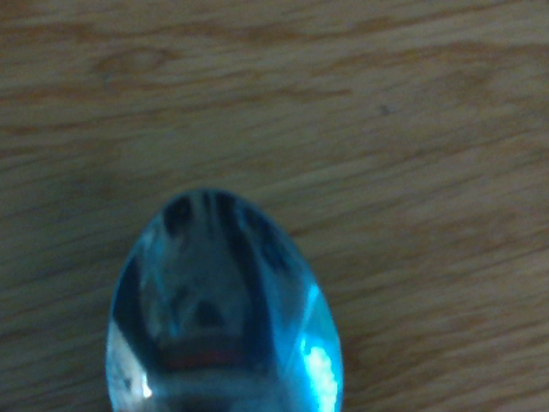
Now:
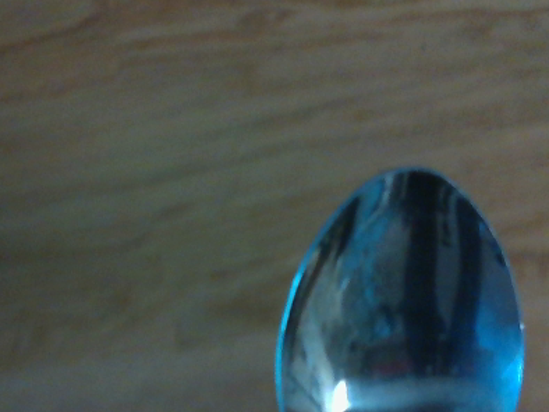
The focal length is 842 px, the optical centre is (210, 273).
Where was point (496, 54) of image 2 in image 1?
[500, 119]
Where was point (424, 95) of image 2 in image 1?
[385, 188]
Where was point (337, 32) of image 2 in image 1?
[248, 85]
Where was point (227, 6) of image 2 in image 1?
[73, 42]
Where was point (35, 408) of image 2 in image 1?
out of view
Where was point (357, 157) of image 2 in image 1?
hidden
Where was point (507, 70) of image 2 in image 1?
[518, 145]
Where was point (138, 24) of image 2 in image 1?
out of view
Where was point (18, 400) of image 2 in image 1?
out of view
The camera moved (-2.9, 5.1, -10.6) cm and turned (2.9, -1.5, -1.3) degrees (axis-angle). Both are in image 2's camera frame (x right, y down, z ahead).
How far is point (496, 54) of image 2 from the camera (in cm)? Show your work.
In image 1: (500, 119)
Lens distortion: small
Corrected for the turn = (500, 119) rotated by (-2.9, 1.5, 1.3) degrees = (525, 168)
Shift in y = 168 - 54 = 114 px
Pixels from centre = 168 - 273 = -105 px
Depth = (focal length * move down - pixels from centre * move ahead) / shift = (842 * 5.1 - (-105) * (-10.6)) / 114 = (4294.2 - 1113) / 114 = 3181.2 / 114 = 27.9 cm
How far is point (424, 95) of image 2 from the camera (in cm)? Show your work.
In image 1: (385, 188)
Lens distortion: small
Corrected for the turn = (385, 188) rotated by (-2.9, 1.5, 1.3) degrees = (409, 235)
Shift in y = 235 - 95 = 140 px
Pixels from centre = 235 - 273 = -38 px
Depth = (focal length * move down - pixels from centre * move ahead) / shift = (842 * 5.1 - (-38) * (-10.6)) / 140 = (4294.2 - 402.8) / 140 = 3891.4 / 140 = 27.8 cm
